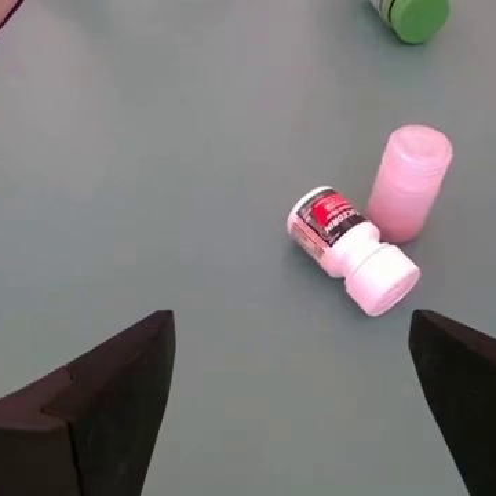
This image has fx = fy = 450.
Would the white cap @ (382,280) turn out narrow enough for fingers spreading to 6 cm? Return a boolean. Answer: true
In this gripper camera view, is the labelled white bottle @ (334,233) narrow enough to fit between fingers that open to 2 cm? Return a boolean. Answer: false
